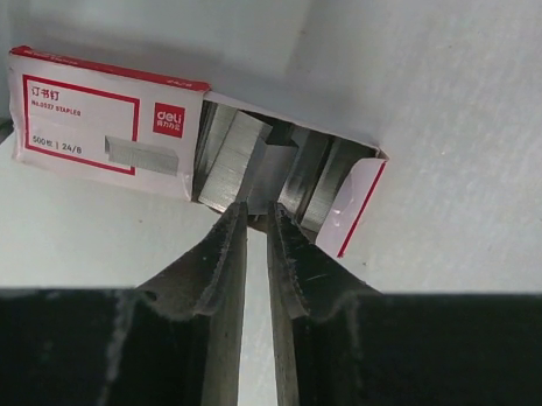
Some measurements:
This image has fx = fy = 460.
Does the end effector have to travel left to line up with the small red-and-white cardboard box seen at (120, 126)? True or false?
True.
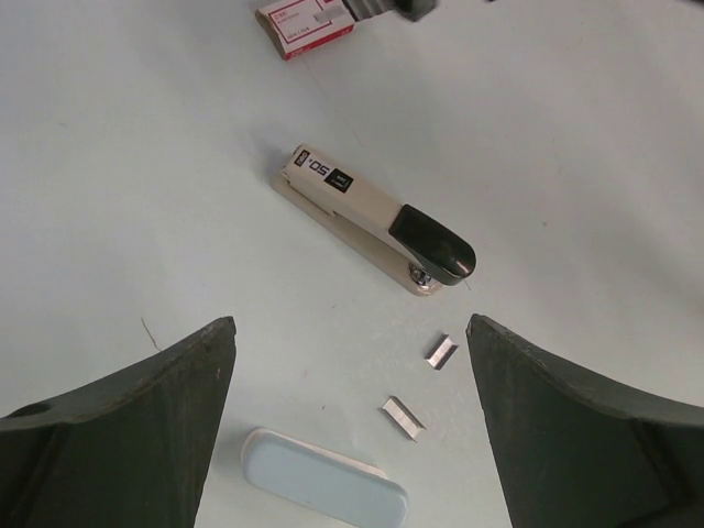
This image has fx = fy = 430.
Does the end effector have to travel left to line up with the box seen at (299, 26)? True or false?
True.
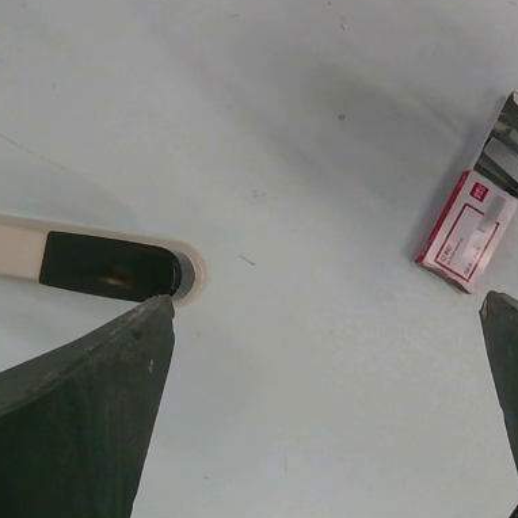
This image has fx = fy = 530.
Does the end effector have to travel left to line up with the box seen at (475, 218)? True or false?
False.
